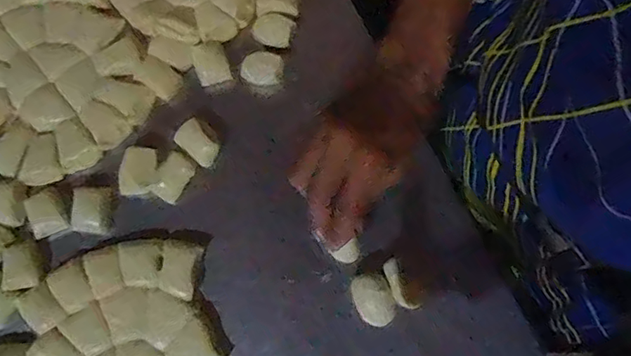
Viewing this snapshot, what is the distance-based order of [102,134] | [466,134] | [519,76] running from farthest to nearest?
[102,134], [466,134], [519,76]

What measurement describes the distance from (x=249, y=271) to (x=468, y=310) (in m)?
0.19

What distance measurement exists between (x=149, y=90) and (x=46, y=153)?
0.11m

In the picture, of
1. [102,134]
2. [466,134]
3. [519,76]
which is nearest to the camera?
[519,76]

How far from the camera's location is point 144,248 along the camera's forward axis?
1.502 ft

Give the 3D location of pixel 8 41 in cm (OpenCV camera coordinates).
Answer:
(-28.7, -12.8, 49.3)

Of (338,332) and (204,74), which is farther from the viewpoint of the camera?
(204,74)

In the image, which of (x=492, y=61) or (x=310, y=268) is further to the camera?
(x=310, y=268)

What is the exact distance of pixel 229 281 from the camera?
1.512ft

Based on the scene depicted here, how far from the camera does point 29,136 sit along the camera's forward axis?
0.48 m

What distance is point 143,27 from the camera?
0.50 meters

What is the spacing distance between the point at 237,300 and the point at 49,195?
0.19 meters

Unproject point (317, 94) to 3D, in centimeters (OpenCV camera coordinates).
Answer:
(0.2, -7.9, 50.0)

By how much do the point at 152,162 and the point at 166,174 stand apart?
19 mm

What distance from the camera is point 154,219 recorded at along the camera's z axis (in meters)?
0.47

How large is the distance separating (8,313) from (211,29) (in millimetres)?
298

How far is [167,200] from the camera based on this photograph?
1.541 ft

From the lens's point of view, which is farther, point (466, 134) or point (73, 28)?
point (73, 28)

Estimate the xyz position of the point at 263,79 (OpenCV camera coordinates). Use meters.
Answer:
(-0.048, -0.090, 0.481)

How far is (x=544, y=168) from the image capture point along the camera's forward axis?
32.8 centimetres

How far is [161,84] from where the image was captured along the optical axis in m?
0.49

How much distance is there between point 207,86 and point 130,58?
7.7 cm

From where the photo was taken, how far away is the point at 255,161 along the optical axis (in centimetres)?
48.8
